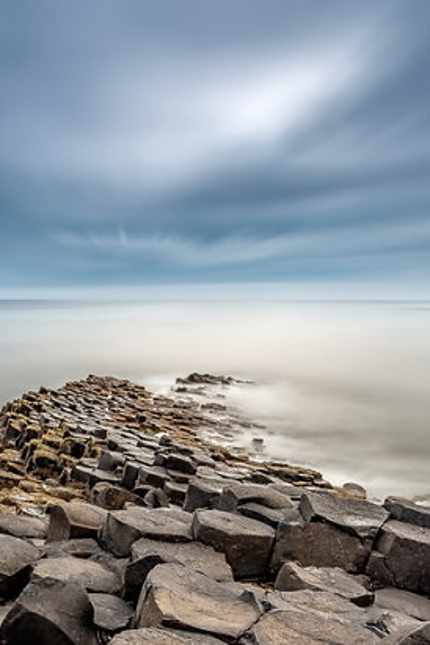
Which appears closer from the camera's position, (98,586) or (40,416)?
(98,586)

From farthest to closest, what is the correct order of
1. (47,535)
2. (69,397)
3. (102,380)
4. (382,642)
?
(102,380)
(69,397)
(47,535)
(382,642)

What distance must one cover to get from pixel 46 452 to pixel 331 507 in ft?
23.1

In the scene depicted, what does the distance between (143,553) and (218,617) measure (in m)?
1.06

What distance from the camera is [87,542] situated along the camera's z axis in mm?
5365

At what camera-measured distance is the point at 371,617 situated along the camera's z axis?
3963 millimetres

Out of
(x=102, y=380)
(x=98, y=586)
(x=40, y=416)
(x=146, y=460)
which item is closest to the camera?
(x=98, y=586)

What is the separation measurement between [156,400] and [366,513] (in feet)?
57.0

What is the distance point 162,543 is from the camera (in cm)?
481

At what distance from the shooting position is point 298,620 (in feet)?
11.5

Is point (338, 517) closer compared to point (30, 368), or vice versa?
point (338, 517)

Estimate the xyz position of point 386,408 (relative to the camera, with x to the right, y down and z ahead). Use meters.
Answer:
(6.04, 3.28, 24.98)

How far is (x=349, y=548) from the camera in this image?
5352 mm

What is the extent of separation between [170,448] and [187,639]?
878 cm

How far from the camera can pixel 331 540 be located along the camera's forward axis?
538cm

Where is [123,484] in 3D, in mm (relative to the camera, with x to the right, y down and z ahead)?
(-1170, 2101, 8604)

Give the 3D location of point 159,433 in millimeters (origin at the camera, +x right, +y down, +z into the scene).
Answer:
(-1204, 2490, 14777)

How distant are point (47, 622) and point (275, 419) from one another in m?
19.2

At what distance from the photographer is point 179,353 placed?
152ft

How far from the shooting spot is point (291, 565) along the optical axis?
4866 mm

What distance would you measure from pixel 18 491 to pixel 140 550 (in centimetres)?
515

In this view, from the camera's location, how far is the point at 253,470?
11.4 m
